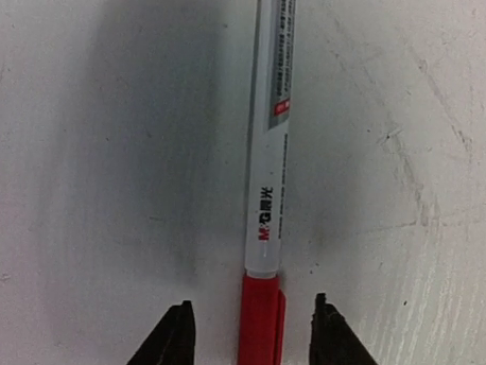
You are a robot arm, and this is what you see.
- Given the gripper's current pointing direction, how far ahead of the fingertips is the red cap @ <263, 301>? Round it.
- 1 centimeter
